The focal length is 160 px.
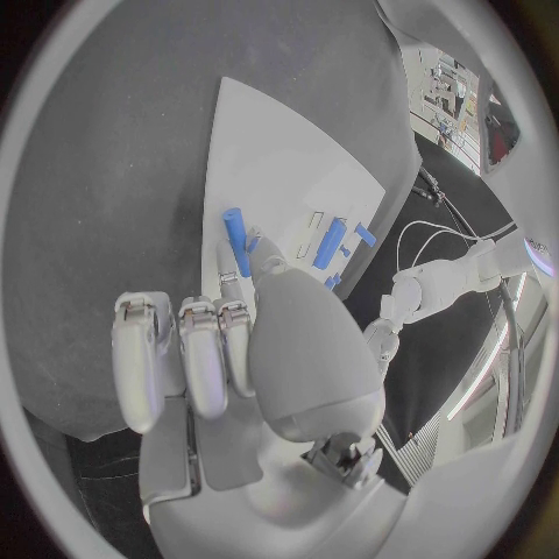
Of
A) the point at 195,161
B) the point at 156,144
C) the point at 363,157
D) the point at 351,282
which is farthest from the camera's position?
the point at 351,282

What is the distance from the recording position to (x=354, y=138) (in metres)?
0.150

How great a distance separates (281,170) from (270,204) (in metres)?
0.026

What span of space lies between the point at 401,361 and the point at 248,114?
1197 mm

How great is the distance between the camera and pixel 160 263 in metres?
0.107

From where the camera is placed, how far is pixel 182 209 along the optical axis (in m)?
0.096

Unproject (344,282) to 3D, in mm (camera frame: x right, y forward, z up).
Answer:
(249, 535, -9)

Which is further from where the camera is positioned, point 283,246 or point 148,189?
point 283,246

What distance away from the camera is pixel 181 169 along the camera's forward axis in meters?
0.081

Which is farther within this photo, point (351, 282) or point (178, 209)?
point (351, 282)

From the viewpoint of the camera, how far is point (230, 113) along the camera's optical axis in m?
0.075

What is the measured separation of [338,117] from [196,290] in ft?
0.669

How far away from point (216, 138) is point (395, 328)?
43.8 cm

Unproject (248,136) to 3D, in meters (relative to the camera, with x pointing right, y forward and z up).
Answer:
(-0.018, 0.091, 0.079)

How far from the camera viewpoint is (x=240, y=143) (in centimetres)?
9.1

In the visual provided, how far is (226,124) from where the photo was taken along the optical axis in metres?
0.078

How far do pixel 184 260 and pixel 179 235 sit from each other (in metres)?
0.020

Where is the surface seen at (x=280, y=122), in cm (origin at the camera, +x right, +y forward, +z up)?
(0.4, 9.6, 9.5)

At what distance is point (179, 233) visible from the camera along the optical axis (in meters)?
0.105

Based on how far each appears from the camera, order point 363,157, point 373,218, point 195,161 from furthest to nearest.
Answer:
point 373,218, point 363,157, point 195,161

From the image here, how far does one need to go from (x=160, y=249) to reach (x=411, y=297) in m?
0.439

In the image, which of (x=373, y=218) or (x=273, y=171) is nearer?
(x=273, y=171)

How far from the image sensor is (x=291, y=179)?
13.5 cm
